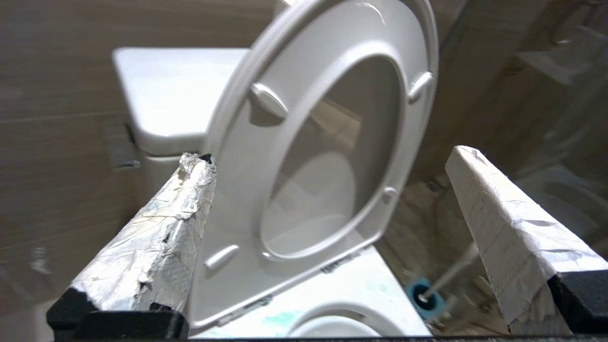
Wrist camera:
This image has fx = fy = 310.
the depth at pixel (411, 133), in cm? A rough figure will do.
44
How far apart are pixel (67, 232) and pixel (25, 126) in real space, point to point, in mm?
288
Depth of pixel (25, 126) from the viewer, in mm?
480
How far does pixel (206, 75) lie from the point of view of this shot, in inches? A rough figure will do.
15
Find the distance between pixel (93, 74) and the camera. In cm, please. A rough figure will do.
48
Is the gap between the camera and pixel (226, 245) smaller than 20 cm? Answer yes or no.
No.
